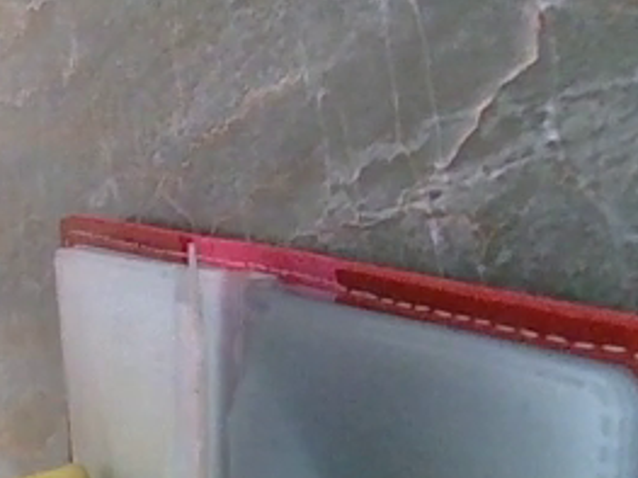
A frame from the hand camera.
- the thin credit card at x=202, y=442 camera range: 13.2 centimeters
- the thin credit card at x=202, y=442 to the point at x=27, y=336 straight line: 13.1 centimeters
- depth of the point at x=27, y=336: 24.7 centimeters
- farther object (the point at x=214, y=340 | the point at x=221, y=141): the point at x=221, y=141
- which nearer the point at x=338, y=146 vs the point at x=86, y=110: the point at x=338, y=146
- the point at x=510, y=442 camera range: 8.1 centimeters
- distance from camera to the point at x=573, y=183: 8.7 centimeters
